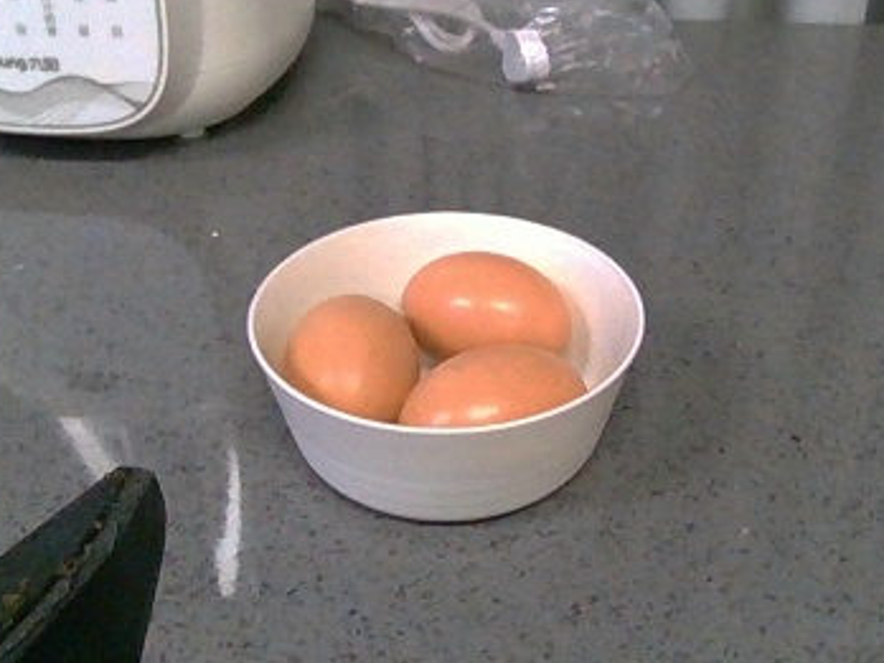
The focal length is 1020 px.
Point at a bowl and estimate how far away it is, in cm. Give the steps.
Position in the image: (400, 471)
Opposite edges: (262, 368), (626, 368)
Apparent size = 626 − 262 = 364 px
Real size ≈ 10.8 cm
Distance from the camera = focal length × real size ÷ apparent size = 1020 × 10.8 ÷ 364 = 30.3 cm
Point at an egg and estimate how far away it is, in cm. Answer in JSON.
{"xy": [349, 356], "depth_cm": 30.0}
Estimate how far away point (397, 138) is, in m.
0.54
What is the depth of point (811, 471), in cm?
31.5
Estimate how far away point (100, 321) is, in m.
0.39
